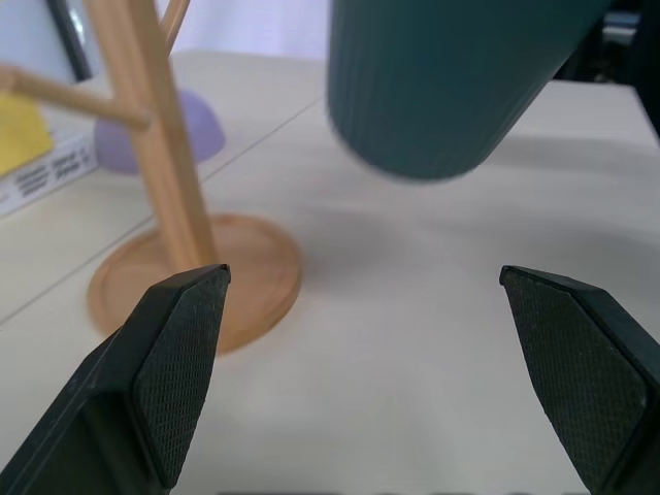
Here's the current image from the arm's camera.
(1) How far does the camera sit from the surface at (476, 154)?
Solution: ~15.6 cm.
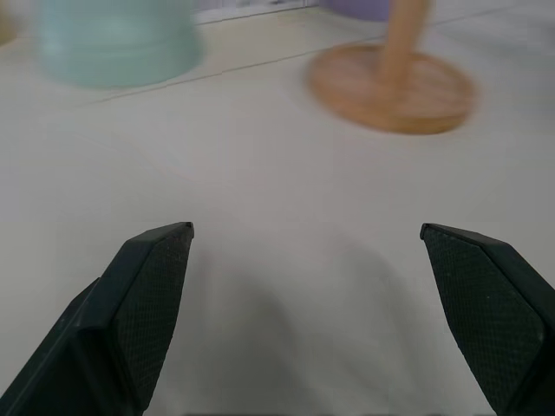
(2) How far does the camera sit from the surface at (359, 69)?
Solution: ~27.4 cm.
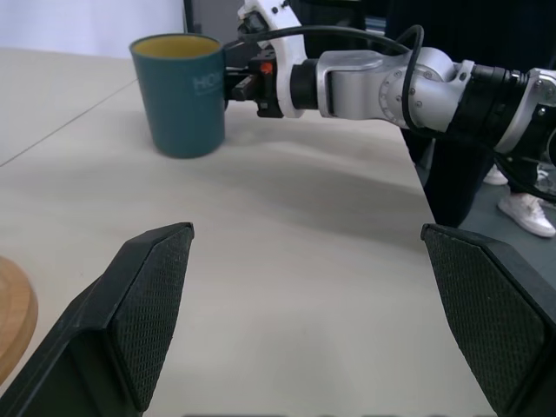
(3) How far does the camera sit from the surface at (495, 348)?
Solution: ~6.8 cm.
